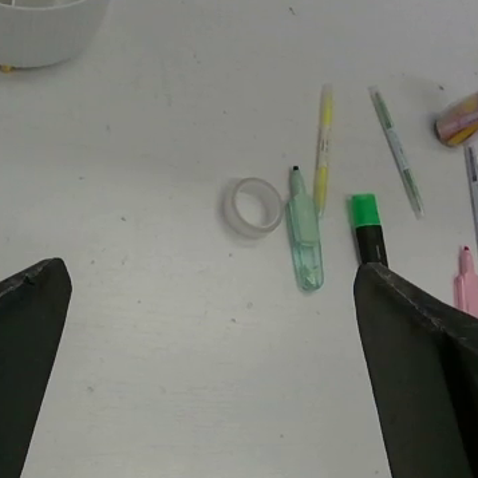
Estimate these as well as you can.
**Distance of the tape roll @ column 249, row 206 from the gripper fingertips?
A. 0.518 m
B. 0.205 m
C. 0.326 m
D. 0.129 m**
C.

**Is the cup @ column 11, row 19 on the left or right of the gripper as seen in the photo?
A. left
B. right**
A.

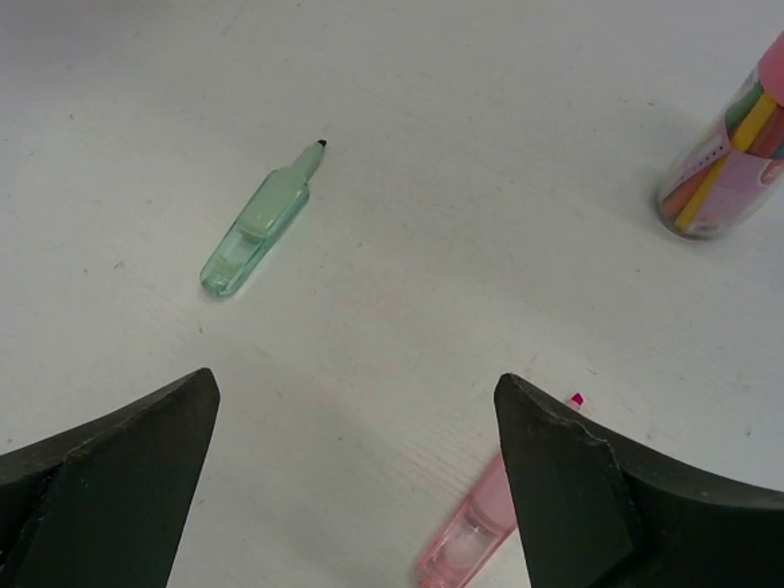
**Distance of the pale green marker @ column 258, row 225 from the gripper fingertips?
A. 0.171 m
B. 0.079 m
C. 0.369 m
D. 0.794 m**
A.

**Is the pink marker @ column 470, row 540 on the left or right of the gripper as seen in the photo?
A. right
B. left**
A.

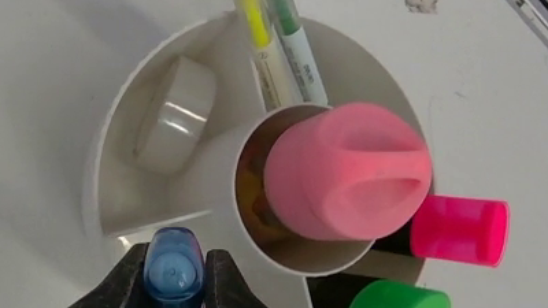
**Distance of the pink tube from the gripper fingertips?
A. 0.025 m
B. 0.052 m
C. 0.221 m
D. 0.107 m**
B.

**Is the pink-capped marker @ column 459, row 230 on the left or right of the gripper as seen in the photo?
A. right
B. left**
A.

